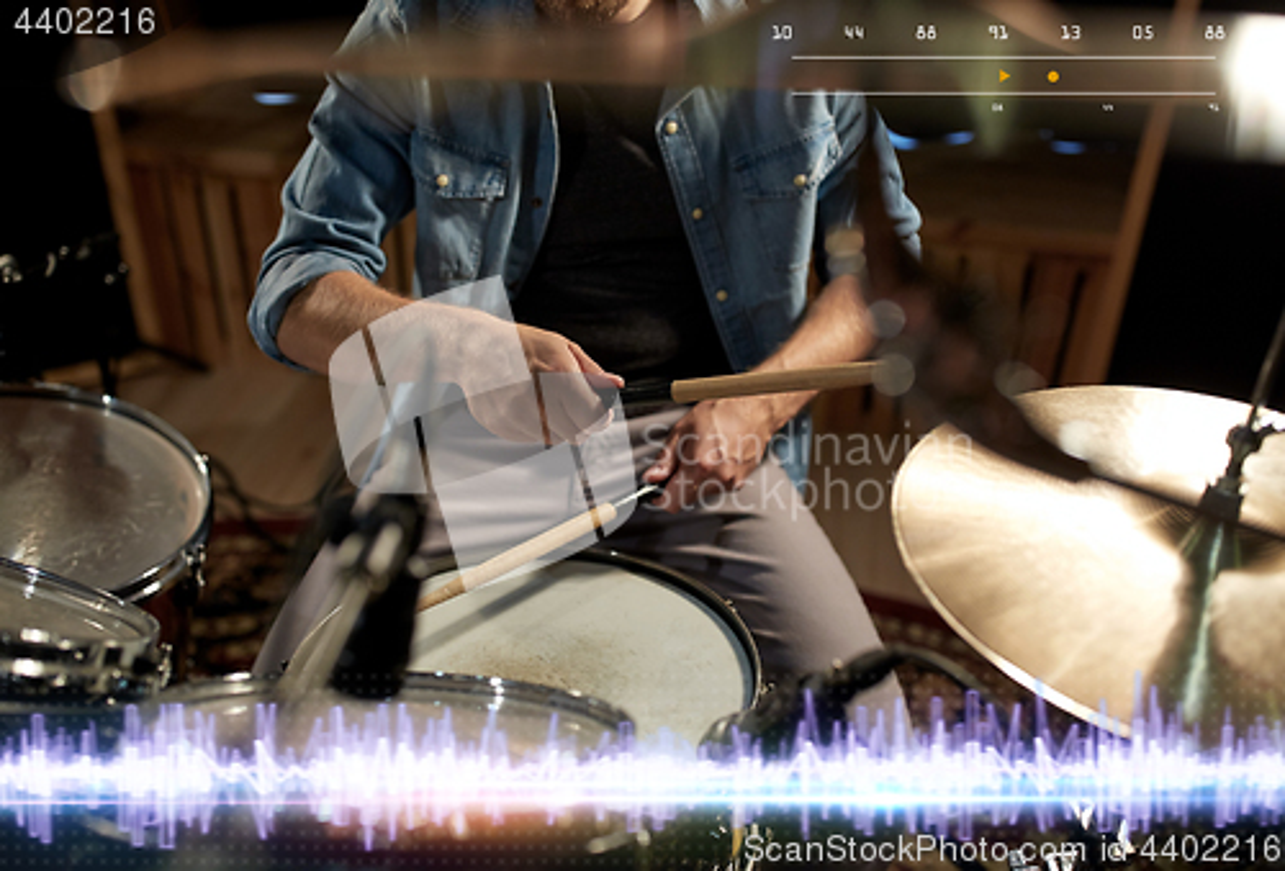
The scene depth at the drum rim at column 415, row 682 is 29.2 inches.
The real-world length of the drum rim at column 415, row 682 comes to approximately 13.1 inches.
The actual length of the drum head at column 409, row 715 is close to 13.1 inches.
